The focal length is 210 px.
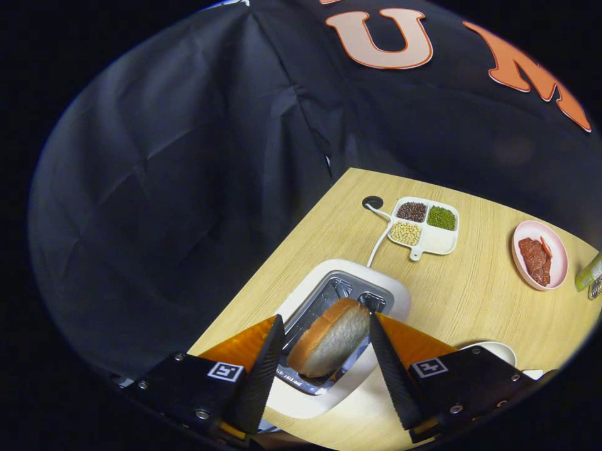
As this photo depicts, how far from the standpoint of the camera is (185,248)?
2.439 ft

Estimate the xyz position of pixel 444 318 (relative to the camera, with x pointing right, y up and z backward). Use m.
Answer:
(0.239, -0.182, -0.253)

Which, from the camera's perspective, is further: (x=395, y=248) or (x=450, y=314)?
(x=395, y=248)

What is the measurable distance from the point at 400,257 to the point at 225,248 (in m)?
0.744

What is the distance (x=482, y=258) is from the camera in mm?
292

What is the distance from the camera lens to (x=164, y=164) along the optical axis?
0.573 m

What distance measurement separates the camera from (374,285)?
0.193 m

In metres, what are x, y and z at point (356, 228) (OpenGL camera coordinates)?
(0.129, -0.007, -0.468)

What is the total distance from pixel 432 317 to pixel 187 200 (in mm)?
830

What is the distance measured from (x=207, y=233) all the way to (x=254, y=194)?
282 millimetres

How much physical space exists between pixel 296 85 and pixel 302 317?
0.897m

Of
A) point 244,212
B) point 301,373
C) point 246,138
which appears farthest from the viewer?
point 244,212

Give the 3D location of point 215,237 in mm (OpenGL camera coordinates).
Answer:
(-369, -53, -832)

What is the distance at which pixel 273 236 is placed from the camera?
101.9 centimetres

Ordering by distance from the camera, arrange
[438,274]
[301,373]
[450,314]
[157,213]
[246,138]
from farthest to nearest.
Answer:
[246,138], [157,213], [438,274], [450,314], [301,373]

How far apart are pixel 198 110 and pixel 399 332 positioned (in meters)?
0.842

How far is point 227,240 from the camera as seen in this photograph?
878 mm

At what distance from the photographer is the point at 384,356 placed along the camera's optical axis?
87 mm

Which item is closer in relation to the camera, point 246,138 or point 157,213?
point 157,213

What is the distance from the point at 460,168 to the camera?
1.572 feet

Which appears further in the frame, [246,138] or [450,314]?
[246,138]

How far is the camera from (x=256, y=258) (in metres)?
1.012

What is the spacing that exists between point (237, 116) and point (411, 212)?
0.726 metres
